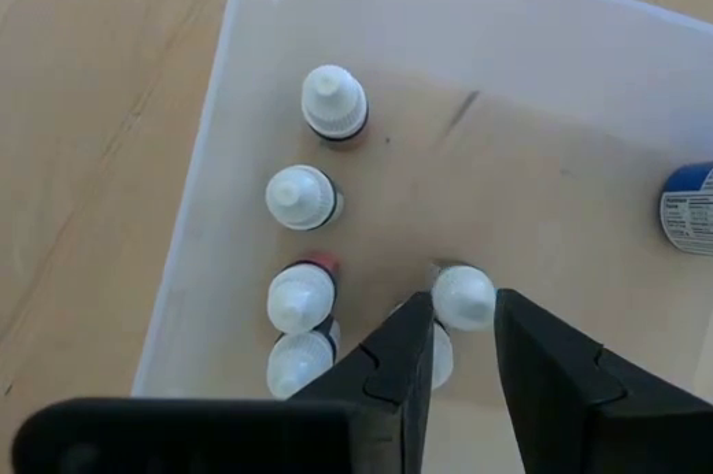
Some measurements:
Does the white-capped bottle seen at (303,197) measure less than 35 millimeters from side to side? Answer in JSON.
Answer:
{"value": true}
Depth reading at the white-capped bottle seen at (303,197)? I need it in mm. Answer in JSON.
Answer:
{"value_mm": 112}
